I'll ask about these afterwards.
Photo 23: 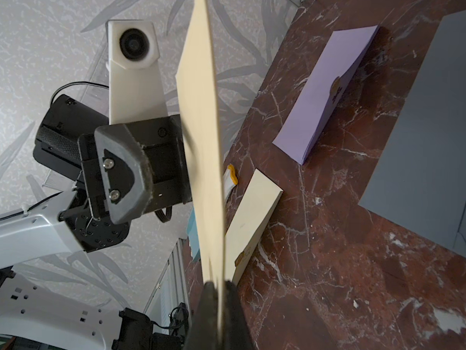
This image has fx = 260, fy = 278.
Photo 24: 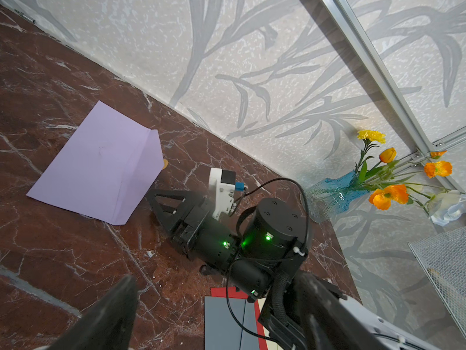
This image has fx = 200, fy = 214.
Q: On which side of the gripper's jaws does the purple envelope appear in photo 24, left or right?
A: left
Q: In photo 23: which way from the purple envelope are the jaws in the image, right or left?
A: left
